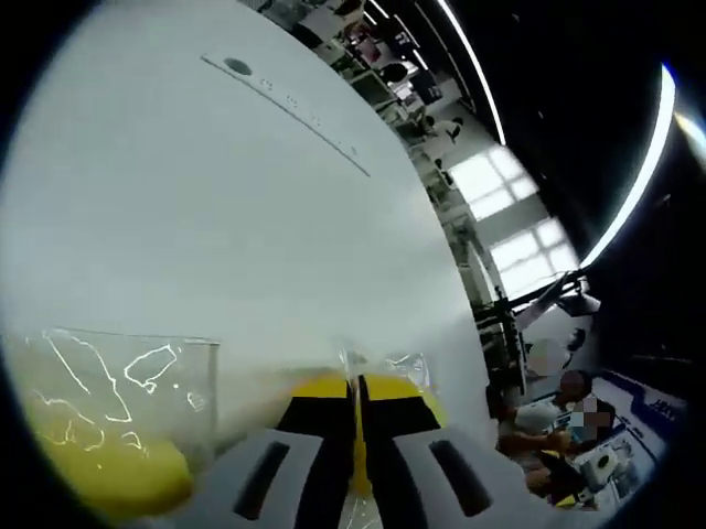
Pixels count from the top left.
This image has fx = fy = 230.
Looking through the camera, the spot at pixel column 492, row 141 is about four hundred forty-one centimetres away.
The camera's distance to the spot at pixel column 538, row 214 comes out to three hundred sixty-four centimetres.
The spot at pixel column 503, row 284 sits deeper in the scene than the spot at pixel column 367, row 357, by three hundred sixty-four centimetres.
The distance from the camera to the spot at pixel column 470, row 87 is three hundred eighty-nine centimetres.
